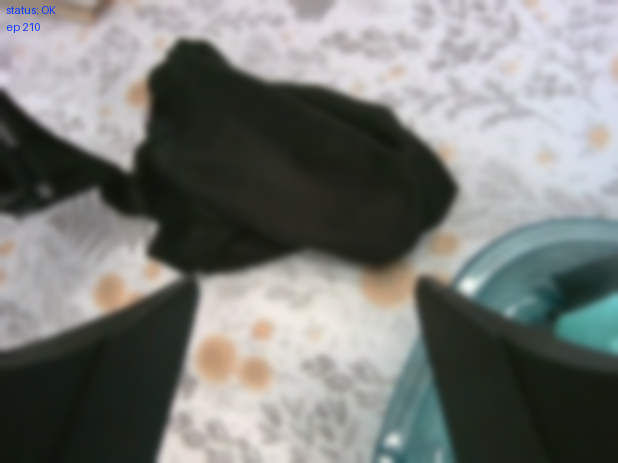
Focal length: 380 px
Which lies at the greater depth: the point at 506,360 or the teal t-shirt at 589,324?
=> the teal t-shirt at 589,324
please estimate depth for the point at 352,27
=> 38.7 centimetres
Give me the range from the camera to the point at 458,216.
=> 31.3 centimetres
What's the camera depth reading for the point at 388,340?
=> 30.7 centimetres
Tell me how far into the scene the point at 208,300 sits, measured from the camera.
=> 36.3 centimetres
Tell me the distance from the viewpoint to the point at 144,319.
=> 10.1 centimetres
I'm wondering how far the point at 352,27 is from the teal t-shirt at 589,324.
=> 34.0 centimetres
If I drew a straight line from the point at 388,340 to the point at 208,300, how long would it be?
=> 17.1 centimetres
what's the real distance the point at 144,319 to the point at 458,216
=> 27.3 centimetres
